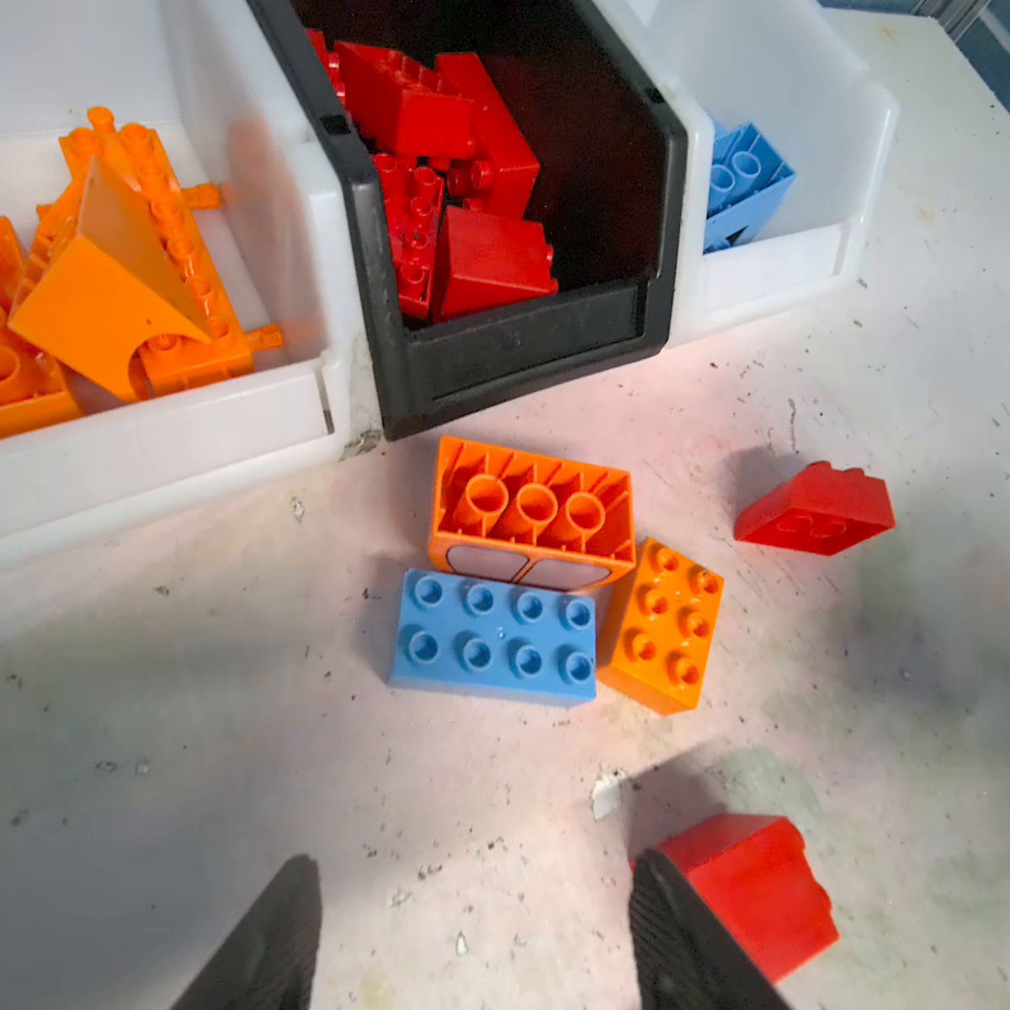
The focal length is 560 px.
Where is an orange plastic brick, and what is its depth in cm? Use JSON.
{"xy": [529, 517], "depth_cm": 17.2}
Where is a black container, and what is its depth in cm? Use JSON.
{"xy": [603, 131], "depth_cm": 20.4}
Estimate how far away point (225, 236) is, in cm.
22.0
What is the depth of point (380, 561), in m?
0.193
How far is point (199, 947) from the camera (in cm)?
14.6
